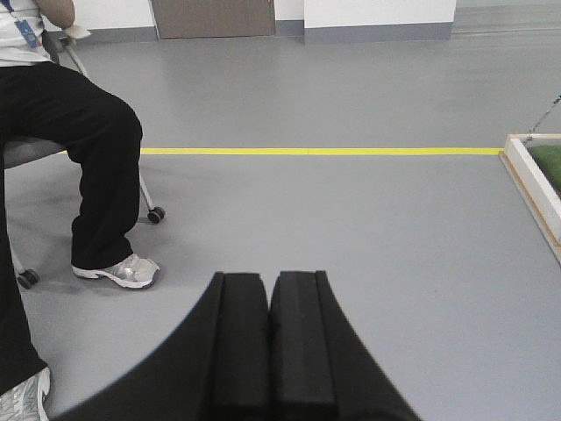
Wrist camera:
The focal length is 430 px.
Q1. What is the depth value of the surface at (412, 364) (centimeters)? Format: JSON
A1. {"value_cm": 104.1}

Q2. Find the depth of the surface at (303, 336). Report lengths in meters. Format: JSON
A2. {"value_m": 0.098}

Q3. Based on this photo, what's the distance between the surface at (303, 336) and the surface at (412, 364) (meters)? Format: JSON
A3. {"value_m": 1.069}

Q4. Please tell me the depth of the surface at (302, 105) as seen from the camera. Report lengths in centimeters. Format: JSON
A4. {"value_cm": 228.5}

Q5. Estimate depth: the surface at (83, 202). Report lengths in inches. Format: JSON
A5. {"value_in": 48.6}

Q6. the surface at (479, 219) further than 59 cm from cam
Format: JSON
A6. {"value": true}

